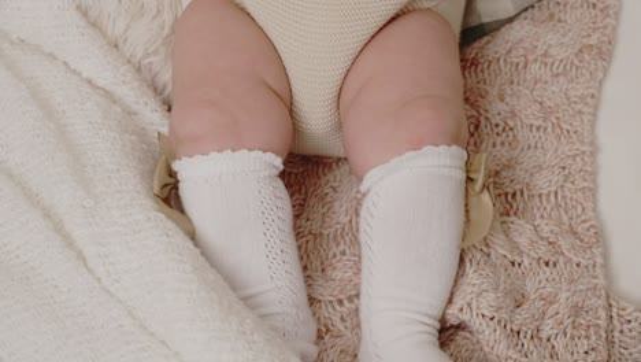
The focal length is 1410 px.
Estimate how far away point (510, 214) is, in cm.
97.2
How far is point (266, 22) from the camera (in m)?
0.970
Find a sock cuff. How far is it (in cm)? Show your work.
Location: (228, 165)
Edges: (171, 166), (281, 162)
Apparent span = √((281 - 171)² + (166 - 162)²) = 110 px
Physical span ≈ 7.0 cm
Distance from the camera = focal length × physical span / apparent span = 1410 × 7.0 / 110 = 89.7 cm
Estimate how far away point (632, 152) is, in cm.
97.7
